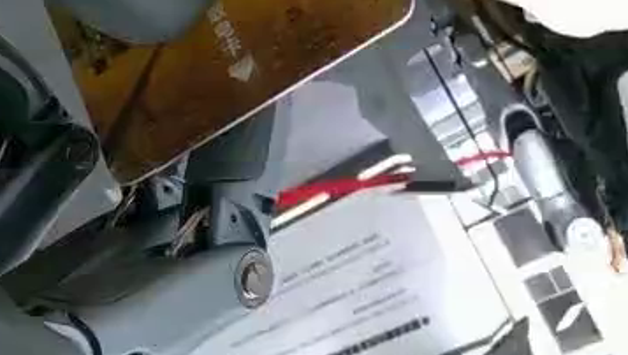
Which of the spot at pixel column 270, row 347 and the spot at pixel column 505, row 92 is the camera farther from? That would be the spot at pixel column 270, row 347.
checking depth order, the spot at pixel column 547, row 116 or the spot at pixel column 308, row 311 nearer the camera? I'd say the spot at pixel column 547, row 116.
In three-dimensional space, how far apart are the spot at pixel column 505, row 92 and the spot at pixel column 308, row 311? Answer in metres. Close to 6.15m.
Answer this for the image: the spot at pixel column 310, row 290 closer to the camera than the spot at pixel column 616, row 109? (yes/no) no
